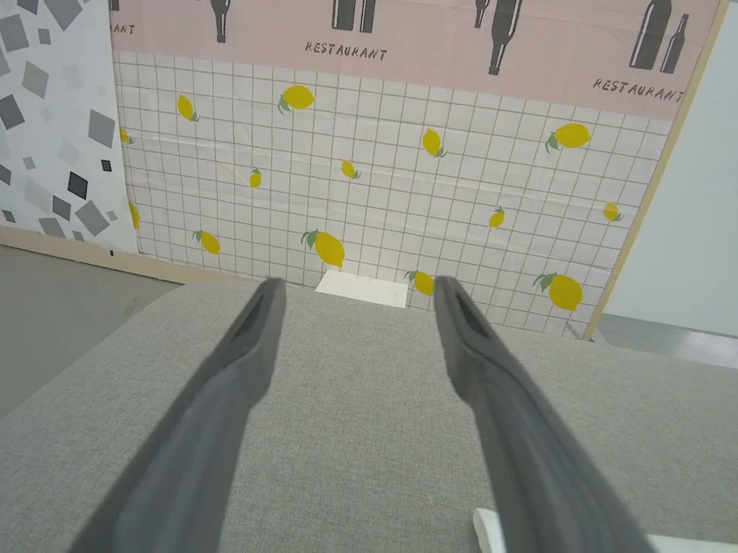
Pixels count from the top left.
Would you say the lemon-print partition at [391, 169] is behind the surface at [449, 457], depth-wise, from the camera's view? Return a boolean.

True

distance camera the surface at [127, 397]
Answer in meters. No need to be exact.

0.29 meters.

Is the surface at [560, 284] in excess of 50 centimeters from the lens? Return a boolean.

True

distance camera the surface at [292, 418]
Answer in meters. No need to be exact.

0.29 meters.

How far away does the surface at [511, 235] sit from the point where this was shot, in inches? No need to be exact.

35 inches.

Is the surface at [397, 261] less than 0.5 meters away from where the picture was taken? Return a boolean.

False

